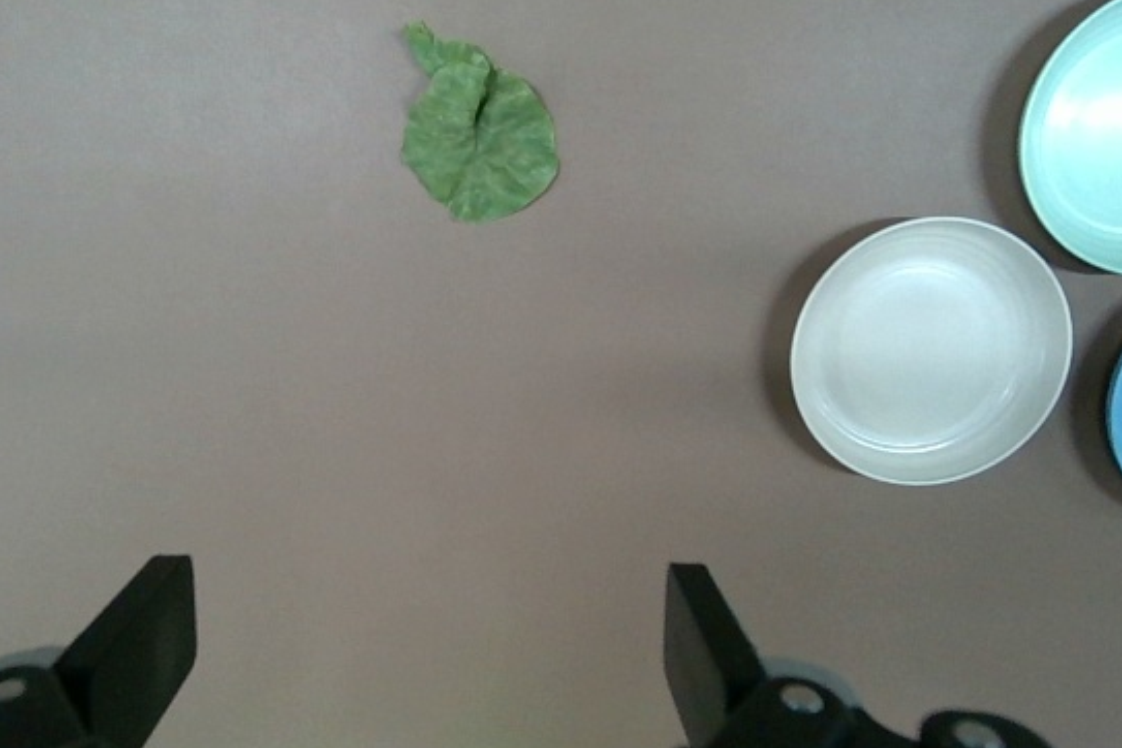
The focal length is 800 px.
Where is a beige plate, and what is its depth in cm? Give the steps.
Position in the image: (930, 346)
Opposite edges: (790, 351), (1071, 351)
Size in pixels = 1071 - 790 = 281 px
Actual size ≈ 19.9 cm
Distance = focal length · actual size / size in pixels = 800 · 19.9 / 281 = 56.7 cm
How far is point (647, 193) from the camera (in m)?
0.58
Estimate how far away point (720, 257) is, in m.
0.59
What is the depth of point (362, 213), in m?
0.59
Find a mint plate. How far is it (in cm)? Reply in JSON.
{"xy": [1094, 137], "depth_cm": 55.1}
